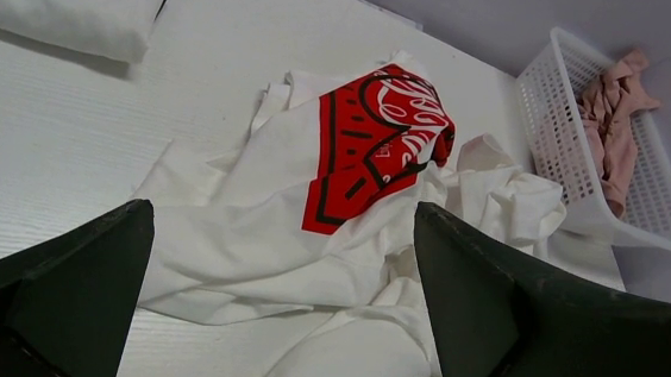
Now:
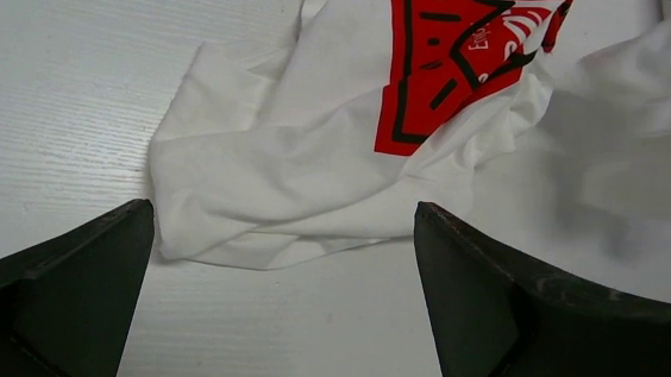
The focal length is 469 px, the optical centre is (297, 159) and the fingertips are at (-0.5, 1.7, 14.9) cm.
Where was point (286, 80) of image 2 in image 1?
[235, 172]
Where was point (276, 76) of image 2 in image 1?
[228, 170]
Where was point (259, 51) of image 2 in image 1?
[216, 150]
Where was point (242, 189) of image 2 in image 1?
[192, 250]
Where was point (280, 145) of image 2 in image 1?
[226, 218]
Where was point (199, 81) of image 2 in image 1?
[167, 167]
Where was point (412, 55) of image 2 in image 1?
[334, 160]
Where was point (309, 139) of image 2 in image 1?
[250, 215]
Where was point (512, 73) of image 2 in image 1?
[409, 177]
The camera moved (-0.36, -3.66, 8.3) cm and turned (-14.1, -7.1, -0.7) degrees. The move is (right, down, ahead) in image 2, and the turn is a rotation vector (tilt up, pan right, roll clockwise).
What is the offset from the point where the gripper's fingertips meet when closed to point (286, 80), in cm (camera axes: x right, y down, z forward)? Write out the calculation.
In image 1: (235, 172)
Lens distortion: small
With the camera's turn undone = (235, 172) rotated by (14.1, 7.1, 0.7) degrees = (294, 55)
Parallax in y = 55 - 80 = -25 px
Pixels from centre = 55 - 159 = -104 px
Depth = (focal length * move down - pixels from centre * move ahead) / parallax = (469 * (-3.66) - (-104) * 8.3) / (-25) = (-1716.54 - (-863.2)) / (-25) = -853.34 / (-25) = 34.1 cm
Right of the camera = (x - centre x) * depth / focal length = (286 - 297) * 34.1 / 469 = -0.8 cm
Down from the camera = (y - centre y) * depth / focal length = (80 - 159) * 34.1 / 469 = -5.7 cm
From the fingertips = (right, down, depth) - fingertips = (-0.8, -5.7, 34.1) - (-0.5, 1.7, 14.9) = (-0.3, -7.4, 19.2) cm
Would the fingertips close on that exact spot? no
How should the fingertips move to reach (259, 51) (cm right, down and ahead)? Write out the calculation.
In image 1: (216, 150)
Lens distortion: small
With the camera's turn undone = (216, 150) rotated by (14.1, 7.1, 0.7) degrees = (274, 32)
Parallax in y = 32 - 51 = -19 px
Pixels from centre = 32 - 159 = -127 px
Depth = (focal length * move down - pixels from centre * move ahead) / parallax = (469 * (-3.66) - (-127) * 8.3) / (-19) = (-1716.54 - (-1054.1)) / (-19) = -662.44 / (-19) = 34.9 cm
Right of the camera = (x - centre x) * depth / focal length = (259 - 297) * 34.9 / 469 = -2.8 cm
Down from the camera = (y - centre y) * depth / focal length = (51 - 159) * 34.9 / 469 = -8.0 cm
From the fingertips = (right, down, depth) - fingertips = (-2.8, -8.0, 34.9) - (-0.5, 1.7, 14.9) = (-2.3, -9.7, 20.0) cm
Would the fingertips close on that exact spot? no
